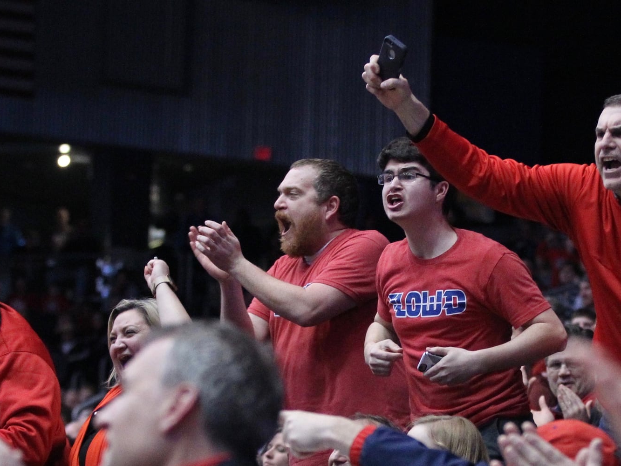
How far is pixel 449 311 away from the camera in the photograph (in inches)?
143

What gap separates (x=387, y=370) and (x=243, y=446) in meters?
1.47

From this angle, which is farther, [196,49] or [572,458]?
[196,49]

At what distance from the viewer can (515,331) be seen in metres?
3.60

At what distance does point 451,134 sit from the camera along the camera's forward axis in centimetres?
341

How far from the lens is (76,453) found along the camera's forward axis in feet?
13.1

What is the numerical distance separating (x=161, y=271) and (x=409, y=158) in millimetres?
974

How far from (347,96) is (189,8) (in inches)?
92.5

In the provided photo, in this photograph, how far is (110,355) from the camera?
13.6ft

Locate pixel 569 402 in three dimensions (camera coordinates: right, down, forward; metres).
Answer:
(0.94, 0.61, 3.84)

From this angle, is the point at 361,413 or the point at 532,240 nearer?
the point at 361,413

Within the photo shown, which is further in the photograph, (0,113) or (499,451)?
(0,113)

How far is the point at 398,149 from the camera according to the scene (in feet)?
12.7

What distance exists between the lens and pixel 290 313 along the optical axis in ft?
12.2

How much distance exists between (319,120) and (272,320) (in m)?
10.1

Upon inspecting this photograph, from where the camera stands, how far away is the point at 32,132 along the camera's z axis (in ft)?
42.8

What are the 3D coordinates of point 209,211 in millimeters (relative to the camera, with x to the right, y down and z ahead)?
(-1800, -386, 19028)

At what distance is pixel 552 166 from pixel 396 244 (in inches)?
25.2

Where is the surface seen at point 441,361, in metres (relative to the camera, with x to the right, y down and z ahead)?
(0.40, 0.40, 3.27)

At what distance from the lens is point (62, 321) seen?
11.7m

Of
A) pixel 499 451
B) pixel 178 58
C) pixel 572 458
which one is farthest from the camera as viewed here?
pixel 178 58

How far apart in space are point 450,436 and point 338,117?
442 inches

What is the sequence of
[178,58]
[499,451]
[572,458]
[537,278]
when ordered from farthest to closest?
1. [178,58]
2. [537,278]
3. [499,451]
4. [572,458]
